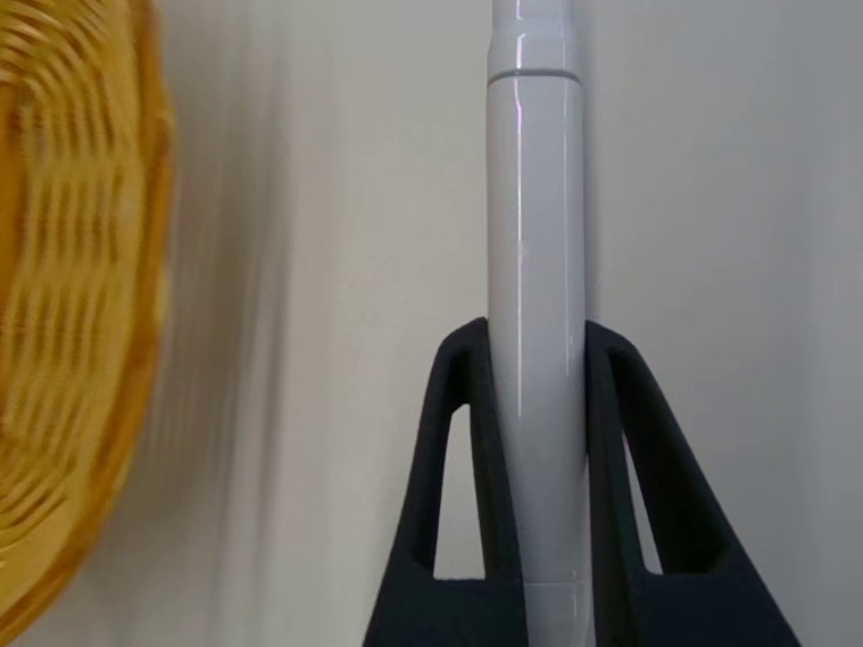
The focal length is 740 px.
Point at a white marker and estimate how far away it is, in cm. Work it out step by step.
Position in the image: (537, 303)
Endpoints: (489, 331), (585, 329)
Apparent span = √((585 - 489)² + (331 - 329)²) = 96 px
Physical span ≈ 1.6 cm
Distance from the camera = focal length · physical span / apparent span = 740 · 1.6 / 96 = 12.3 cm
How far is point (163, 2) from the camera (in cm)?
17.6
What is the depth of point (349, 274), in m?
0.166
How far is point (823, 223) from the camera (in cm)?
15.6
